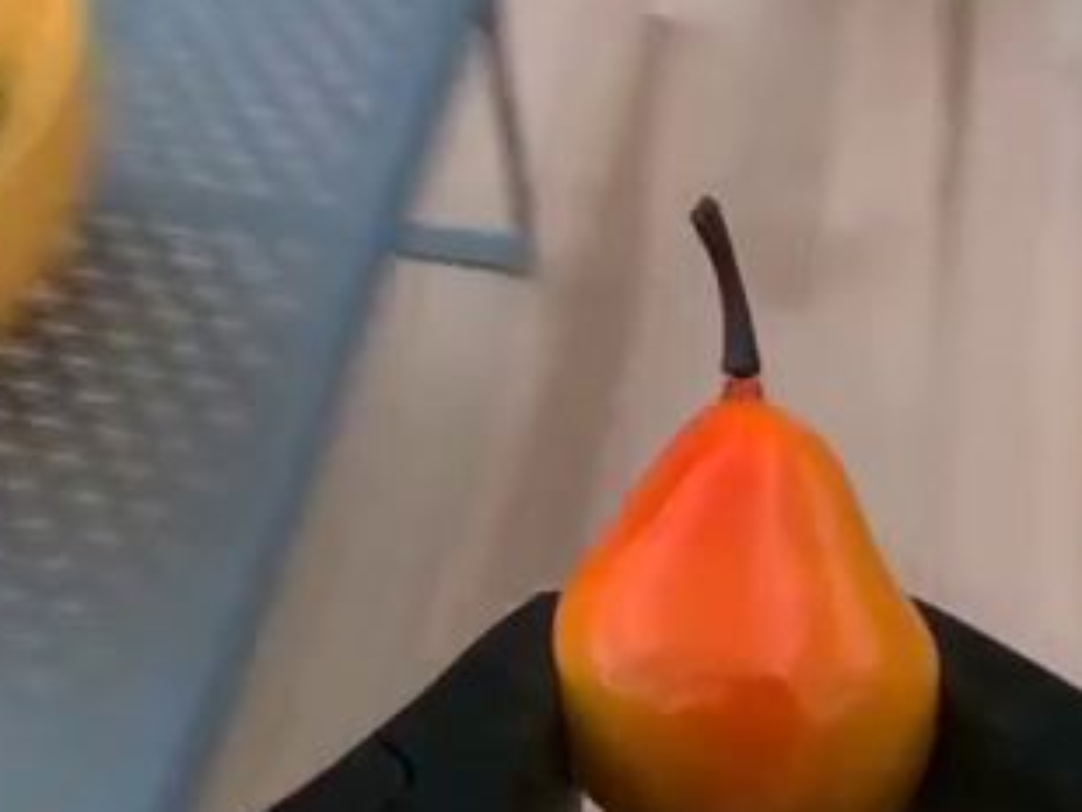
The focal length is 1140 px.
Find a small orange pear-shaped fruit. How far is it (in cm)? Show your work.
Pixel: (747, 659)
Endpoints: (554, 633), (849, 487)
Span in the image = √((849 - 554)² + (633 - 487)²) = 329 px
Real span ≈ 2.4 cm
Depth = focal length × real span / span in the image = 1140 × 2.4 / 329 = 8.3 cm
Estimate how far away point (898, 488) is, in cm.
40.6
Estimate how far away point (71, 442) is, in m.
0.245
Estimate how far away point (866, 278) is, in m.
0.448
